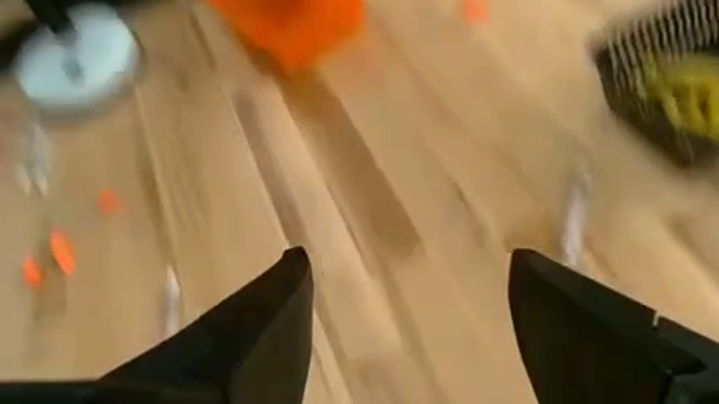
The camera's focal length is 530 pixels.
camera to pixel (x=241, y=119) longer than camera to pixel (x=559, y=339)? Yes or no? yes
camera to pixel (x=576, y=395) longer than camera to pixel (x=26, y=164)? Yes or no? no
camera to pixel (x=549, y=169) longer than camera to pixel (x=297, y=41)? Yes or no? no
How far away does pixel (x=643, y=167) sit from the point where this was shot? approximately 354 mm
